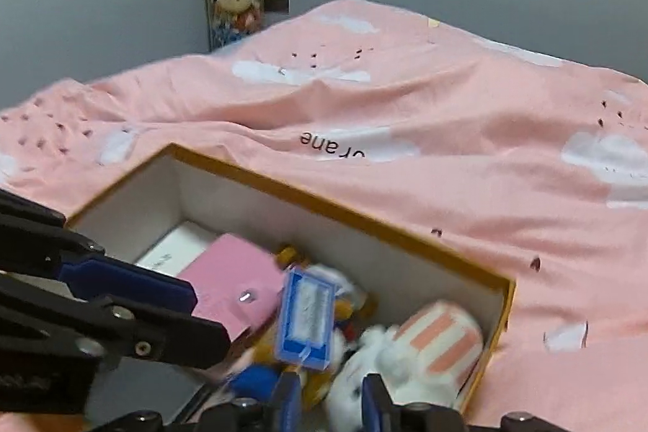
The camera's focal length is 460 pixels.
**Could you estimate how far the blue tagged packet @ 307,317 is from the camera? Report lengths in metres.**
It's about 0.292m away.

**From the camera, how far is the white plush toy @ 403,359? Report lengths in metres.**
I'd estimate 0.279m.

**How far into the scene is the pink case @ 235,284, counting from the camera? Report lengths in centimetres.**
That's 33.7cm.

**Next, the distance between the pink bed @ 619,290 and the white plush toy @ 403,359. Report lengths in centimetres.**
Roughly 26.8cm in a straight line.

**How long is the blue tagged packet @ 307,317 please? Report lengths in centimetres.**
I'd guess 6.4cm.

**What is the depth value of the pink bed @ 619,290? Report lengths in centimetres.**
39.6cm from the camera.

